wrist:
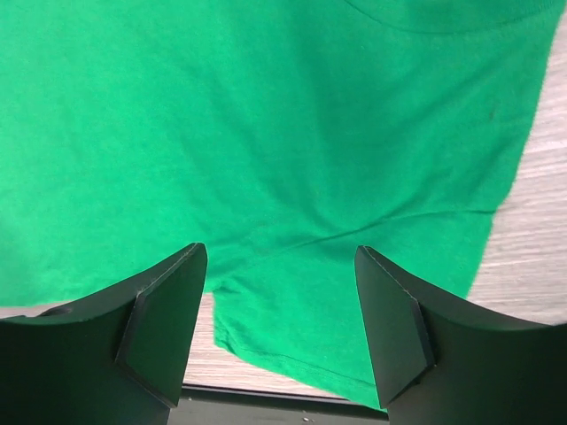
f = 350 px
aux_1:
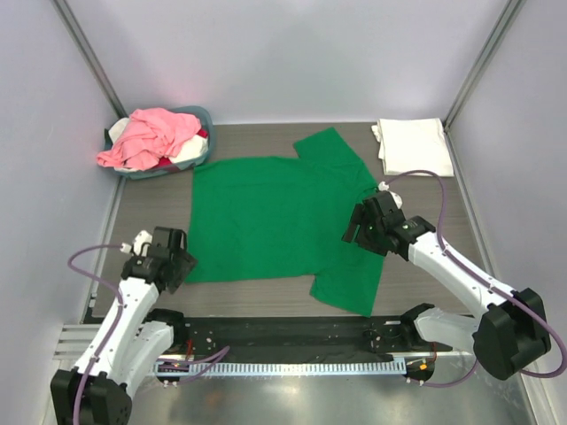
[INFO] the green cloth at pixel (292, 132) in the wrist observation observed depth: 213 millimeters
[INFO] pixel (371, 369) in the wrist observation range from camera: 260 millimeters
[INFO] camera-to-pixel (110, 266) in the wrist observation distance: 310 millimeters
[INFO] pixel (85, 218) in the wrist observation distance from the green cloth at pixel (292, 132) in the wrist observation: 204 millimeters
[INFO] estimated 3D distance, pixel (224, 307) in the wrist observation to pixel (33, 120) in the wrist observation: 217 millimeters
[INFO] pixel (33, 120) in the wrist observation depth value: 278 millimeters
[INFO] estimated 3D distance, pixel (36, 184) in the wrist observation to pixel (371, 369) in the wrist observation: 322 millimeters
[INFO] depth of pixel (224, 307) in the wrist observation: 283 millimeters
